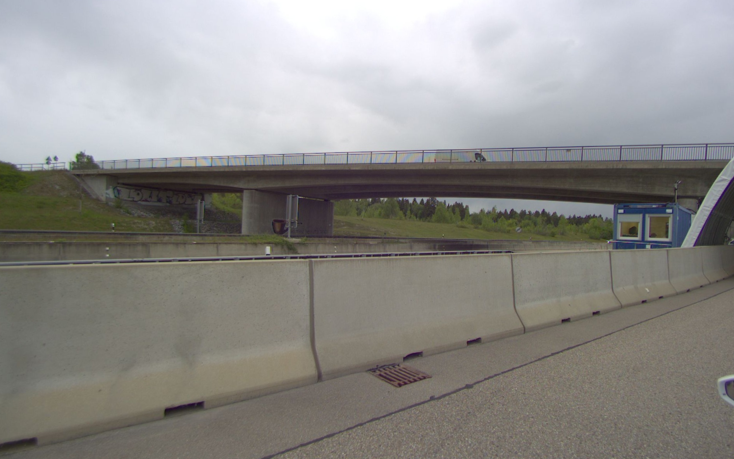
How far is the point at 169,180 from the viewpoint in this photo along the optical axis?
4954 cm

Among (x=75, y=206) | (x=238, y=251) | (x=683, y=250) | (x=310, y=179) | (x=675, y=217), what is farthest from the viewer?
(x=75, y=206)

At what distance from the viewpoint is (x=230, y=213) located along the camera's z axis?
6275cm

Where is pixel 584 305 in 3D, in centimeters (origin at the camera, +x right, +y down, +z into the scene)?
(401, 135, 700)

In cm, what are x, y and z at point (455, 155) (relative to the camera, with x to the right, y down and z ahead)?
(881, -700, 3768)

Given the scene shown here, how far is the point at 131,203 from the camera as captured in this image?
55.0m

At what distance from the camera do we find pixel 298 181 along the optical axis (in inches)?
1631

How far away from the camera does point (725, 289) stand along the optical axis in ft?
35.1

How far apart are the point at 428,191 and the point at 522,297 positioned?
36.4 meters

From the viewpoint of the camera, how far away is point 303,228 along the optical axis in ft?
160

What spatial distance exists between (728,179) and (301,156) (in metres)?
32.5

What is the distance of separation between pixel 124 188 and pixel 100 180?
10.00ft

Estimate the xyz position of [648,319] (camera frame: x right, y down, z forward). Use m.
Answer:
(5.01, 1.54, 6.74)

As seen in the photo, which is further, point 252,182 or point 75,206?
point 75,206

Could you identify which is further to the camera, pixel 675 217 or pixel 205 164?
pixel 205 164

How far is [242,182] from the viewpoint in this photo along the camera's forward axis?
44.6 metres

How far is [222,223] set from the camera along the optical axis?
5162 centimetres

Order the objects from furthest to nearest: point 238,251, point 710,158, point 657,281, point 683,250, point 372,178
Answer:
point 372,178 → point 710,158 → point 238,251 → point 683,250 → point 657,281

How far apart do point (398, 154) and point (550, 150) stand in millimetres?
12554

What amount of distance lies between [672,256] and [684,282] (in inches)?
42.2

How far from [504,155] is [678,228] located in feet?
49.1

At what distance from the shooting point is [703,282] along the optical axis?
38.5ft

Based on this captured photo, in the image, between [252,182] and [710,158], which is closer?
[710,158]
